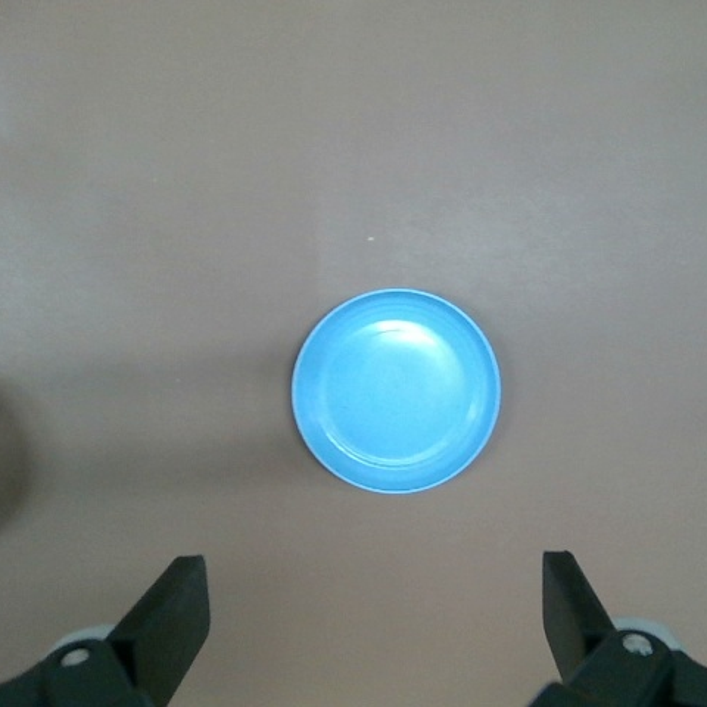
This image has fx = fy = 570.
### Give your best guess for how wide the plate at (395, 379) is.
20cm.

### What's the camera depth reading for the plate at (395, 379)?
55cm.

